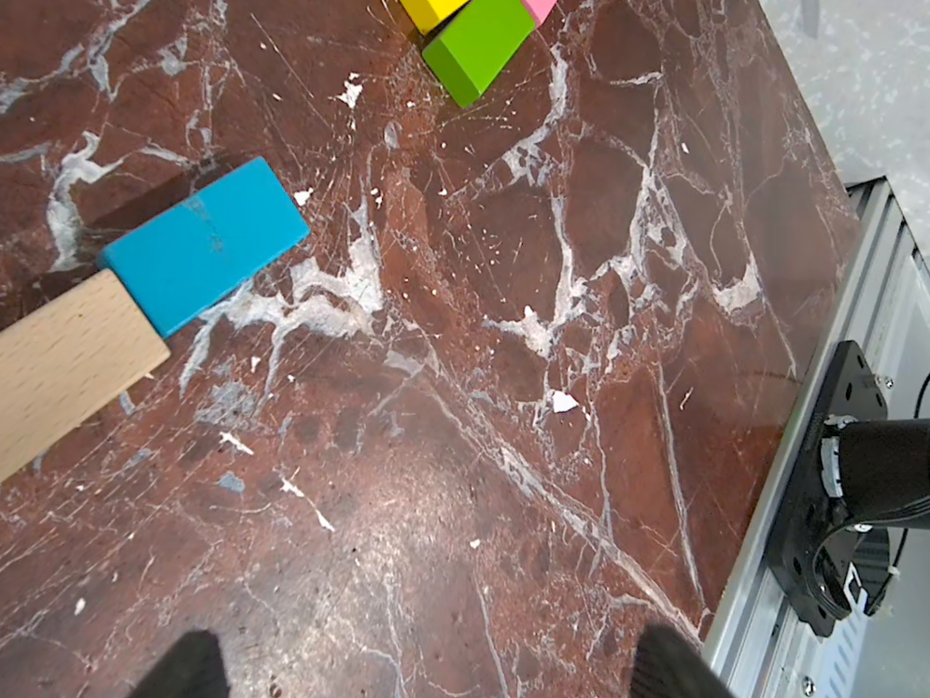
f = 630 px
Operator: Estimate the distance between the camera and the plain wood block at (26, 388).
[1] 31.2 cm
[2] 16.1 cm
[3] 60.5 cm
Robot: [2]
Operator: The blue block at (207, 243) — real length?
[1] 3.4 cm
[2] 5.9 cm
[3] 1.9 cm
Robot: [2]
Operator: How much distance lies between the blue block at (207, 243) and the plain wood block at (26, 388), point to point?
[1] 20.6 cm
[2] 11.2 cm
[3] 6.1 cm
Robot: [3]
